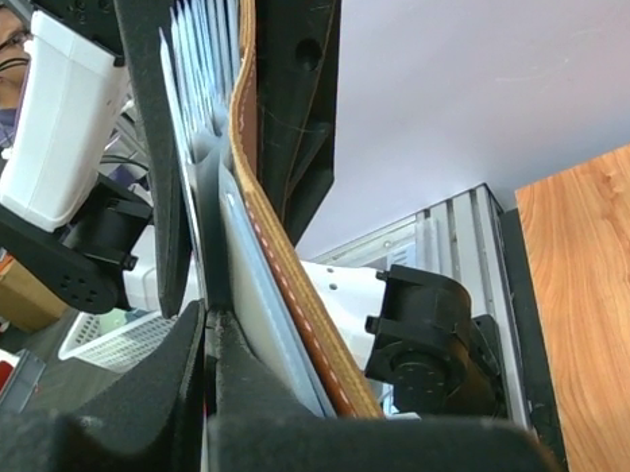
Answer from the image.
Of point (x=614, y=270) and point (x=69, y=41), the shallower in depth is point (x=69, y=41).
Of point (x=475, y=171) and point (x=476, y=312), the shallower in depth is point (x=476, y=312).
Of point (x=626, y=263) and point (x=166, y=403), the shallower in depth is point (x=166, y=403).
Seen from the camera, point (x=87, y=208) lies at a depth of 433 mm.
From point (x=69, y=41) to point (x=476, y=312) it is 449 mm.
